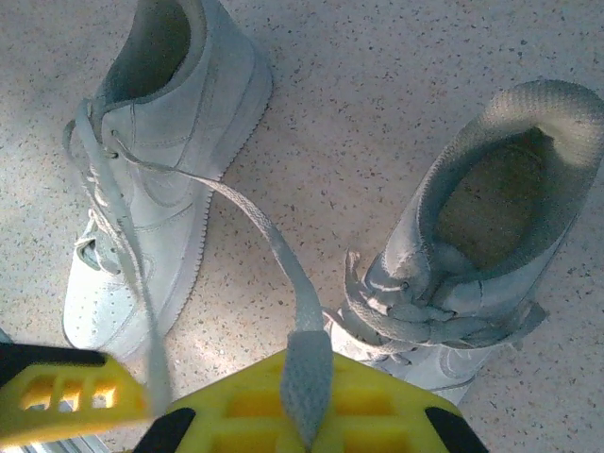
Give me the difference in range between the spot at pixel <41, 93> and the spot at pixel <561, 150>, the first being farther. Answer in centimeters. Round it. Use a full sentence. The extra depth of the spot at pixel <41, 93> over the spot at pixel <561, 150> is 22 cm.
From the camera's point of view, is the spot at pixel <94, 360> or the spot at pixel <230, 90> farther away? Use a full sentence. Between the spot at pixel <230, 90> and the spot at pixel <94, 360>, the more distant from the lens is the spot at pixel <230, 90>.
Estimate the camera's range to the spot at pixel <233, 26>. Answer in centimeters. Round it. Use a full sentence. From the lens, the spot at pixel <233, 26> is about 24 cm away.
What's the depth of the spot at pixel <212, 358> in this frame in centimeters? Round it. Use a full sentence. In this image, the depth of the spot at pixel <212, 358> is roughly 29 cm.
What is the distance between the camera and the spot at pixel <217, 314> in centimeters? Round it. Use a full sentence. The image puts the spot at pixel <217, 314> at a depth of 30 cm.
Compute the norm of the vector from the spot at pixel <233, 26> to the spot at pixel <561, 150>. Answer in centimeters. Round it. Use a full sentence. The spot at pixel <561, 150> lies at a distance from the spot at pixel <233, 26> of about 20 cm.
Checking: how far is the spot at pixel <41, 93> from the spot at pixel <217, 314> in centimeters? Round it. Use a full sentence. distance from the spot at pixel <41, 93> to the spot at pixel <217, 314> is roughly 31 cm
